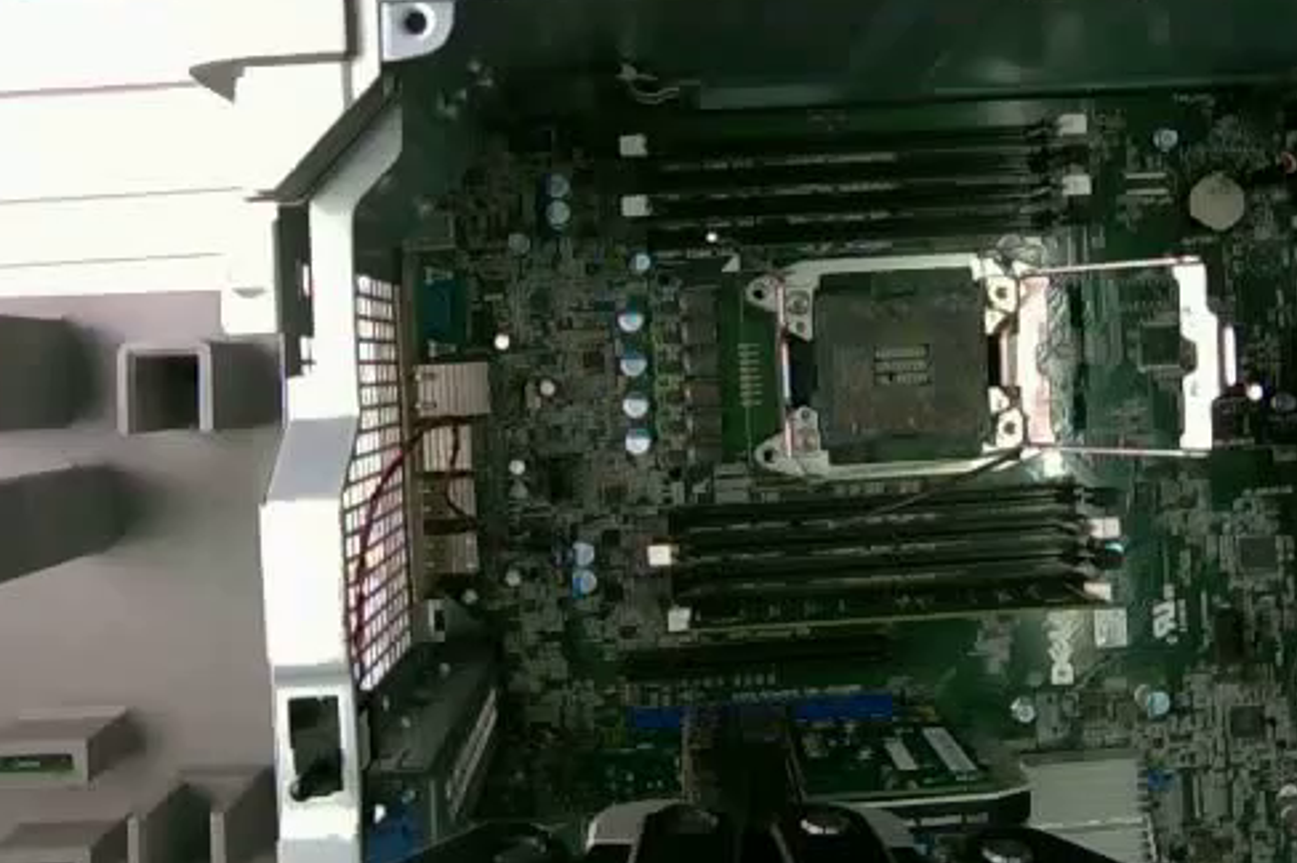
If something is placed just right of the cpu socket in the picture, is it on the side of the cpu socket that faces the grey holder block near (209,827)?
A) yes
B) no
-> B
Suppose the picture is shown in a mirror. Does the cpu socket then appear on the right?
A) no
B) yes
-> A
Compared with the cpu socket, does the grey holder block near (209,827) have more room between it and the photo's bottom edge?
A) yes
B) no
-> B
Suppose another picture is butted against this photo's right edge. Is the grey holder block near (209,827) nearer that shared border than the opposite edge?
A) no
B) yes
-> A
